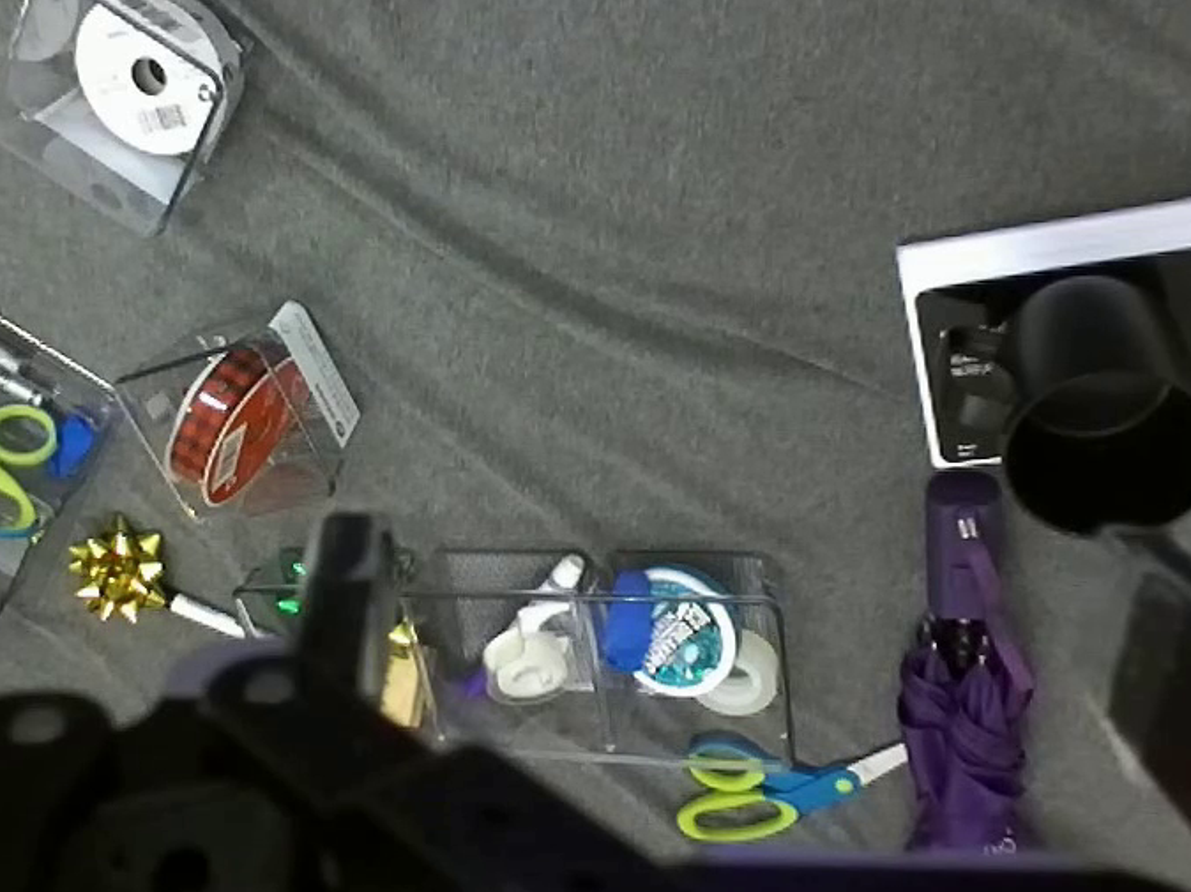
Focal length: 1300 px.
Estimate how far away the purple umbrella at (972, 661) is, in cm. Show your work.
Physical size ≈ 6.5 cm
Opposite edges: (905, 657), (1026, 665)
Apparent size = √((1026 - 905)² + (665 - 657)²) = 121 px
Distance = focal length · physical size / apparent size = 1300 · 6.5 / 121 = 69.8 cm
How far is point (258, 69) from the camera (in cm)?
67.8
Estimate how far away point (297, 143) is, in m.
0.694
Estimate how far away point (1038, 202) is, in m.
0.610
